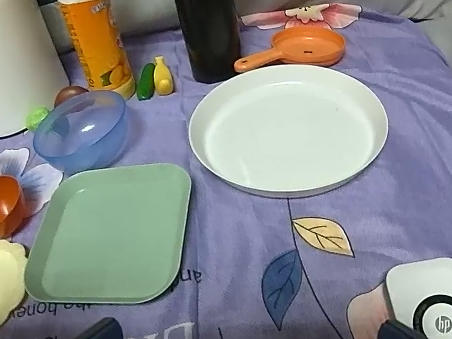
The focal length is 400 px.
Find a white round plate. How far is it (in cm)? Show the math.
Pixel: (279, 131)
Endpoints: (189, 130), (387, 130)
Apparent size = 387 - 189 = 198 px
Real size ≈ 18.7 cm
Depth = focal length * real size / apparent size = 400 * 18.7 / 198 = 37.8 cm
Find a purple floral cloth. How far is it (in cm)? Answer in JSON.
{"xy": [261, 335], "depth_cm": 25.5}
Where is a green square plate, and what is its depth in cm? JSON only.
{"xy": [108, 241], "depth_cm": 31.8}
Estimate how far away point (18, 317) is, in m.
0.280
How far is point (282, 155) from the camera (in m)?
0.354
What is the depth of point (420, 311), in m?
0.233
